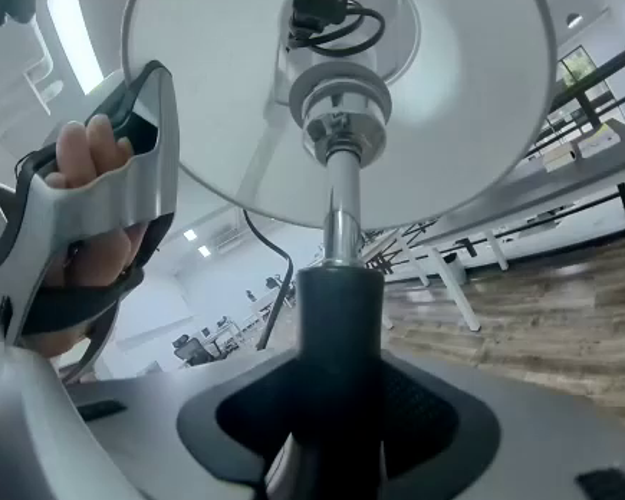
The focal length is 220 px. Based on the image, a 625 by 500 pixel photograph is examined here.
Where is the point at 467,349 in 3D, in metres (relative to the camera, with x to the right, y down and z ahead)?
(0.984, 0.679, 1.143)

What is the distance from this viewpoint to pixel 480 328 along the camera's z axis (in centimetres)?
120.2

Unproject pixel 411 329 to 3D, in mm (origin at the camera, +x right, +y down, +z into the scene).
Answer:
(892, 753, 1820)

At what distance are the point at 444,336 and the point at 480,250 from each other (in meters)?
1.096

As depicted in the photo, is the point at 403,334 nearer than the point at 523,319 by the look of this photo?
No

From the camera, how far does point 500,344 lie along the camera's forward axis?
3.182 feet

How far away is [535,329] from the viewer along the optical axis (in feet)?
2.734

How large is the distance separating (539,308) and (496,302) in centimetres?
36.1

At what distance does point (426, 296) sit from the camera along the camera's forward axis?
83.93 inches

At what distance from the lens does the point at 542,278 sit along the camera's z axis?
103.3 centimetres

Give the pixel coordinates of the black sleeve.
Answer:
(338, 328)

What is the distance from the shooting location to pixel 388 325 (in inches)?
85.39

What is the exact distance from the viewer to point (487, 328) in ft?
3.768

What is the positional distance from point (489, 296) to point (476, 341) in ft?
1.494

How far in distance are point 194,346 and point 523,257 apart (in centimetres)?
503.2

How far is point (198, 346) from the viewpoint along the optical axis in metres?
3.884
